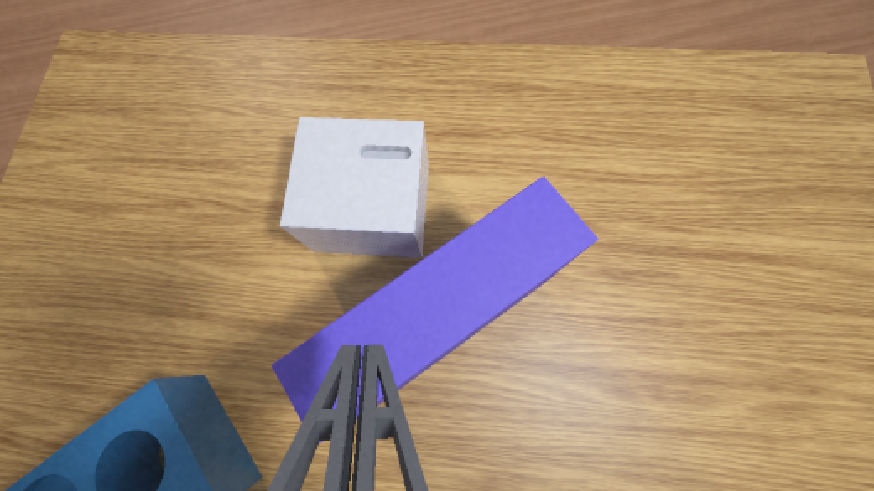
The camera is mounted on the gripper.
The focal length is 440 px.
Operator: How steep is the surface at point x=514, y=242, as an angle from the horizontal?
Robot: About 0 degrees
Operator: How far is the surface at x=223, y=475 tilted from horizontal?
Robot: About 90 degrees
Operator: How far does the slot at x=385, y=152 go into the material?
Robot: About 0.008 m
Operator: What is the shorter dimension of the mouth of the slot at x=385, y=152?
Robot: About 0.009 m
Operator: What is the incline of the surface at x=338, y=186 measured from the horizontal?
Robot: About 0 degrees
